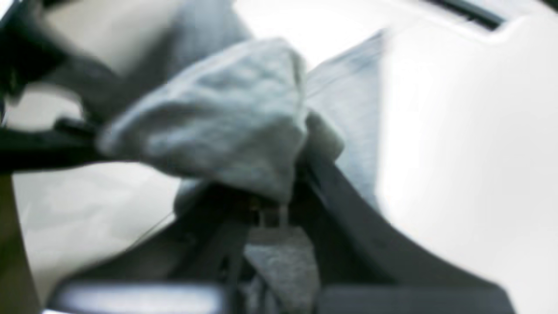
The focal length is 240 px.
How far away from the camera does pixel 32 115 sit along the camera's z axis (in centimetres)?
38.7

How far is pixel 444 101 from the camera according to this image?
1.010 ft

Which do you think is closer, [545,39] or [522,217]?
[522,217]

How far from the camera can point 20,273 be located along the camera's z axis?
27.3 centimetres

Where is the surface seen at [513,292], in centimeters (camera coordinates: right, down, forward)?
(21.0, 12.2, 21.1)

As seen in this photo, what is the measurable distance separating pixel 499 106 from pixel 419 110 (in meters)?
0.096

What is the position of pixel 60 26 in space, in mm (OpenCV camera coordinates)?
(-479, -286, 514)

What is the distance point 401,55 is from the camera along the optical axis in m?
0.350

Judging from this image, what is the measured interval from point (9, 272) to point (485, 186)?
1.808ft

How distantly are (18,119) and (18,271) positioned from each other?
0.260 metres

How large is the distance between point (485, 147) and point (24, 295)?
55.1 centimetres

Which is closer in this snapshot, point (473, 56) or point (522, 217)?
point (522, 217)

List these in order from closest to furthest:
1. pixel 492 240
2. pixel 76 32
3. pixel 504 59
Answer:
pixel 492 240 < pixel 504 59 < pixel 76 32

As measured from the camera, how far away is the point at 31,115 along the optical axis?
1.272 feet

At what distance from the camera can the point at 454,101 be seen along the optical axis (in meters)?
0.306

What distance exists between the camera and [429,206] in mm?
252

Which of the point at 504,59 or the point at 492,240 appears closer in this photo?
the point at 492,240

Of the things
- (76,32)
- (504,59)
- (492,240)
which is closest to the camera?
(492,240)

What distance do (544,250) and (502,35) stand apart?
304mm

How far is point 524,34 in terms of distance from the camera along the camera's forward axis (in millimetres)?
342

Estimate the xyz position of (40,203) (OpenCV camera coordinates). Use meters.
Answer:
(-0.318, 0.061, 0.313)

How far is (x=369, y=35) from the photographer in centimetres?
37.6

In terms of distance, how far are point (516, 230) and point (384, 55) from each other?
0.871 feet
